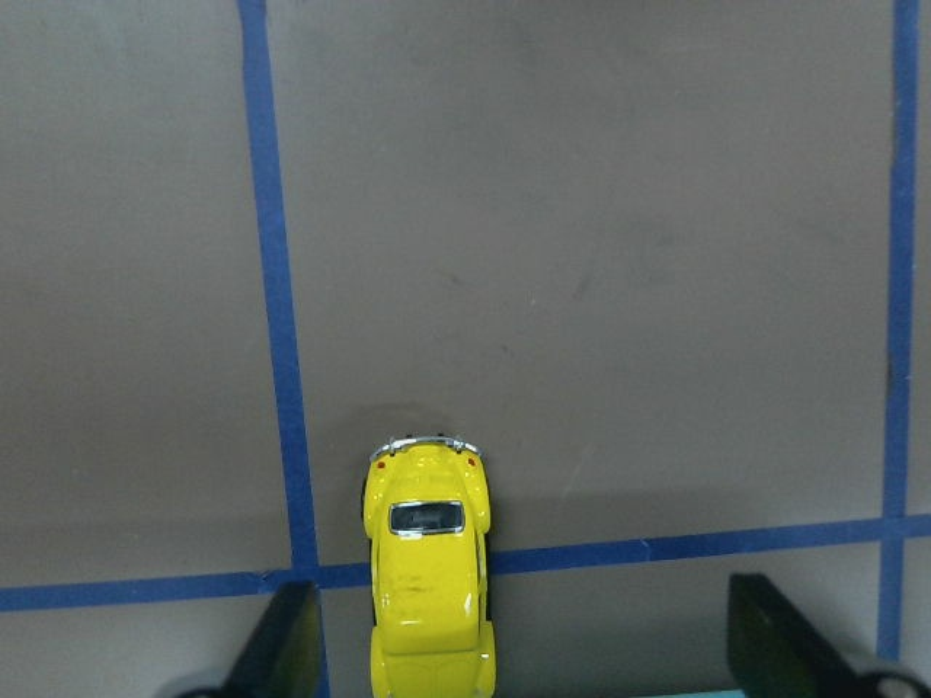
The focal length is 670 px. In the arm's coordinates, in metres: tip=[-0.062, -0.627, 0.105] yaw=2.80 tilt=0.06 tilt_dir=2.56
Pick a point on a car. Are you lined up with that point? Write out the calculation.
Car: at (425, 493)
Spot straight below the gripper: (488, 481)
Offset right in the picture ≈ -0.023 m
Offset up in the picture ≈ -0.001 m
Picture right, in the arm's axes = (cos(yaw), sin(yaw)) = (cos(2.80), sin(2.80)) = (-0.942, 0.335)
Picture up, in the arm's axes = (-sin(yaw), cos(yaw)) = (-0.335, -0.942)
Move = offset right × picture right + offset up × picture up = -0.023 × (-0.942, 0.335) + (-0.001) × (-0.335, -0.942) = (0.022, -0.007) m
Goal = tip + move = (-0.062, -0.627) + (0.022, -0.007) = (-0.040, -0.634) m
Length of the move = √(0.022² + (-0.007)²) = 0.023 m
Lined up (within 0.02 m)? 0.023 ≥ 0.02, so no
